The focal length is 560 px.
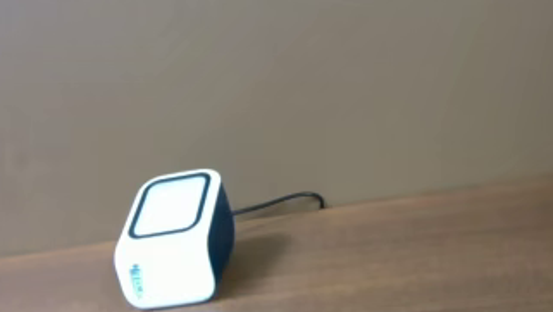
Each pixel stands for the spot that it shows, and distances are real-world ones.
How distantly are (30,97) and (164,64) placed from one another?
0.162m

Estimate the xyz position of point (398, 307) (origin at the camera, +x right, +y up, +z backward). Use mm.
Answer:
(96, -119, -421)

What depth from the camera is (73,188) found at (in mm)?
705

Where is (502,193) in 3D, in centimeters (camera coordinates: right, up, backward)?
(23.5, -3.9, -55.4)

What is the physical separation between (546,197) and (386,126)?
18.0 centimetres

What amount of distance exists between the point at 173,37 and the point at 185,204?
178 millimetres

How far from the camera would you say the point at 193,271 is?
1.657ft

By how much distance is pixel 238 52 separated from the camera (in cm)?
60.1

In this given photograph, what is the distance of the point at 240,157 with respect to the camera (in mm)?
644

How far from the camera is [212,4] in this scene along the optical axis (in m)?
0.589

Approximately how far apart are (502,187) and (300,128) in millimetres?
226

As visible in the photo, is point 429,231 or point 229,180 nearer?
point 429,231

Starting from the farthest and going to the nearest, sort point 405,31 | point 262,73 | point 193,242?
point 262,73
point 405,31
point 193,242

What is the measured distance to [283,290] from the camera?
0.496 meters

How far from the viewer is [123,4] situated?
610mm

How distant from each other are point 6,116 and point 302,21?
35.6cm

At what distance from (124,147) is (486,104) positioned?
402 mm

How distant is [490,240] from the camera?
47.7 cm

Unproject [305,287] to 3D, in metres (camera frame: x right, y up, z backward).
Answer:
(0.027, -0.117, -0.492)

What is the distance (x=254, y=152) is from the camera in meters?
0.637

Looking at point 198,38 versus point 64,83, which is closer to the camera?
point 198,38

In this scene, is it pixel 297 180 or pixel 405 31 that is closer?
pixel 405 31

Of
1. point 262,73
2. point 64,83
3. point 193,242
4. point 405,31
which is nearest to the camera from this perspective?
point 193,242
